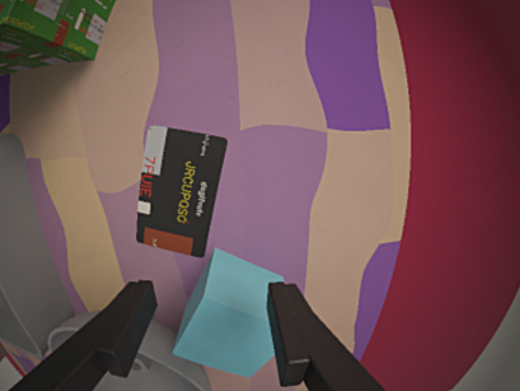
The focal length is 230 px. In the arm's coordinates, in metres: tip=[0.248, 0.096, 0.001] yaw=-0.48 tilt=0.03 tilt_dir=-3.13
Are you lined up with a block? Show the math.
Block: pixel (228, 317)
Going straight down, the gripper lands at: (223, 228)
Offset right in the picture ≈ 0.006 m
Offset up in the picture ≈ -0.029 m
Picture right, in the arm's axes = (cos(yaw), sin(yaw)) = (cos(-0.48), sin(-0.48)) = (0.887, -0.462)
Picture up, in the arm's axes = (-sin(yaw), cos(yaw)) = (0.462, 0.887)
Move = offset right × picture right + offset up × picture up = 0.006 × (0.887, -0.462) + (-0.029) × (0.462, 0.887) = (-0.008, -0.028) m
New position = tip + move = (0.248, 0.096) + (-0.008, -0.028) = (0.240, 0.068) m
Distance to move = √((-0.008)² + (-0.028)²) = 0.029 m
Lined up (within 0.02 m)? 0.029 ≥ 0.02, so no
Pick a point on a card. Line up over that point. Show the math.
Card: pixel (178, 189)
Going straight down, the gripper lands at: (223, 228)
Offset right in the picture ≈ -0.029 m
Offset up in the picture ≈ 0.028 m
Picture right, in the arm's axes = (cos(yaw), sin(yaw)) = (cos(-0.48), sin(-0.48)) = (0.887, -0.462)
Picture up, in the arm's axes = (-sin(yaw), cos(yaw)) = (0.462, 0.887)
Move = offset right × picture right + offset up × picture up = -0.029 × (0.887, -0.462) + 0.028 × (0.462, 0.887) = (-0.013, 0.038) m
New position = tip + move = (0.248, 0.096) + (-0.013, 0.038) = (0.235, 0.134) m
Distance to move = √((-0.013)² + 0.038²) = 0.040 m
Lined up to begin with (within 0.02 m)? 0.040 ≥ 0.02, so no
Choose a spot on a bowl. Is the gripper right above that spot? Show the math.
Bowl: pixel (153, 387)
Going straight down, the gripper lands at: (223, 228)
Offset right in the picture ≈ -0.084 m
Offset up in the picture ≈ -0.186 m
Picture right, in the arm's axes = (cos(yaw), sin(yaw)) = (cos(-0.48), sin(-0.48)) = (0.887, -0.462)
Picture up, in the arm's axes = (-sin(yaw), cos(yaw)) = (0.462, 0.887)
Move = offset right × picture right + offset up × picture up = -0.084 × (0.887, -0.462) + (-0.186) × (0.462, 0.887) = (-0.160, -0.126) m
New position = tip + move = (0.248, 0.096) + (-0.160, -0.126) = (0.088, -0.030) m
Distance to move = √((-0.160)² + (-0.126)²) = 0.204 m
Lined up (within 0.02 m)? 0.204 ≥ 0.02, so no
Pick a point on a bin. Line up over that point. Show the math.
Bin: pixel (0, 238)
Going straight down, the gripper lands at: (223, 228)
Offset right in the picture ≈ -0.177 m
Offset up in the picture ≈ 0.006 m (measured in the arm's xy plane; from this camera angle, the point appears below the landing spot)
Picture right, in the arm's axes = (cos(yaw), sin(yaw)) = (cos(-0.48), sin(-0.48)) = (0.887, -0.462)
Picture up, in the arm's axes = (-sin(yaw), cos(yaw)) = (0.462, 0.887)
Move = offset right × picture right + offset up × picture up = -0.177 × (0.887, -0.462) + 0.006 × (0.462, 0.887) = (-0.154, 0.087) m
New position = tip + move = (0.248, 0.096) + (-0.154, 0.087) = (0.094, 0.183) m
Distance to move = √((-0.154)² + 0.087²) = 0.177 m
Lined up to begin with (within 0.02 m)? 0.177 ≥ 0.02, so no
